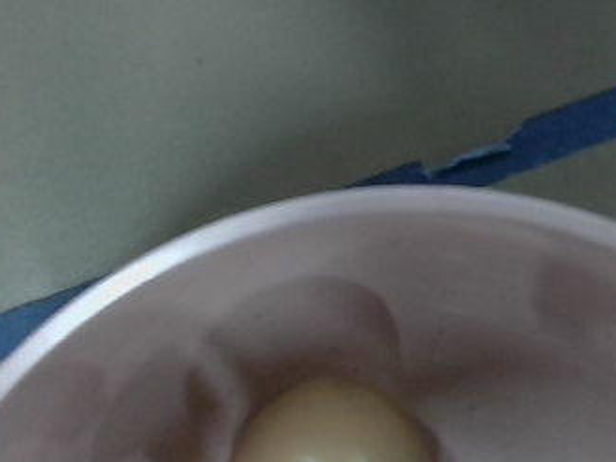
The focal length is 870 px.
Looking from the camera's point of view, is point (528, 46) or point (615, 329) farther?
point (528, 46)

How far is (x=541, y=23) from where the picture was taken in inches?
7.03

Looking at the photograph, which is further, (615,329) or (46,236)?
(46,236)

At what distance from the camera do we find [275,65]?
0.587 feet

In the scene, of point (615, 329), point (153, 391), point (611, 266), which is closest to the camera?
point (611, 266)

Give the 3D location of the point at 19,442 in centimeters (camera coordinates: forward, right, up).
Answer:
(12.7, -4.2, -3.1)

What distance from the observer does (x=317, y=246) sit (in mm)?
132

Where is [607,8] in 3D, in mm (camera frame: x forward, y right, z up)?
(178, 60, 45)

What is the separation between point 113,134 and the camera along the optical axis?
18.0 centimetres

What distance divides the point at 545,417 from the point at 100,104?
0.109 metres

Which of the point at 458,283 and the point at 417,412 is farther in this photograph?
the point at 417,412

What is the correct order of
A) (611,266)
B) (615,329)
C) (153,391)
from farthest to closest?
1. (153,391)
2. (615,329)
3. (611,266)

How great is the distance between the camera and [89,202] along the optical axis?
0.181m

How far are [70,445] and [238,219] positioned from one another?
0.202 feet

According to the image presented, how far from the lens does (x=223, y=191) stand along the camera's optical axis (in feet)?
0.596

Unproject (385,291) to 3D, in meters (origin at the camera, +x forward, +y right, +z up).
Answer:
(0.164, 0.015, -0.011)

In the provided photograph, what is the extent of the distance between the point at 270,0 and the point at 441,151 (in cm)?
4.6

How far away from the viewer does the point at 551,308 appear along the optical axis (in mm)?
147

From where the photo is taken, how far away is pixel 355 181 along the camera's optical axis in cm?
18.2

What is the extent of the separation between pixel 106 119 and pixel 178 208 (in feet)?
0.075

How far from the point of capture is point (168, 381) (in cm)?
16.5

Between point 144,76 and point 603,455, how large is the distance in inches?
4.64
